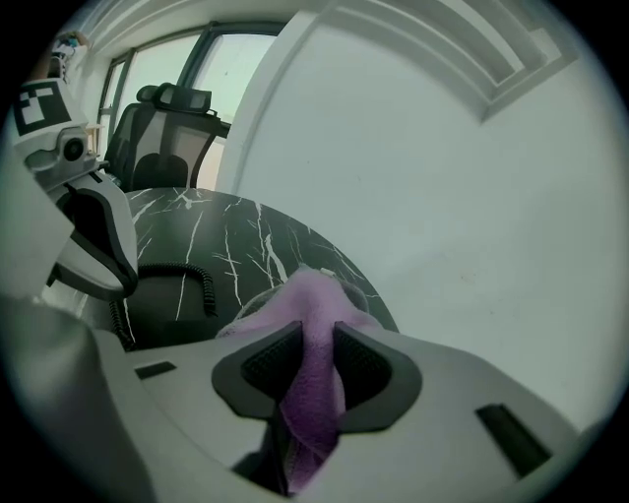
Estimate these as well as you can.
Of the spot at pixel 427,212 and the spot at pixel 307,313, which lies nearer to the camera?
spot at pixel 307,313
What's the distance to the spot at pixel 390,182 from the camera position (centimeters)? Just the number.
57.0
How much deeper does the spot at pixel 442,318 sit in the image than the spot at pixel 319,307 (centimeters)? Just the number.
28.3
how far away is the spot at pixel 365,157 from the camera in this shot
(in centimeters) Just the number.
54.6
What's the depth to the spot at pixel 381,123 (centimeters)? Just the number.
46.8
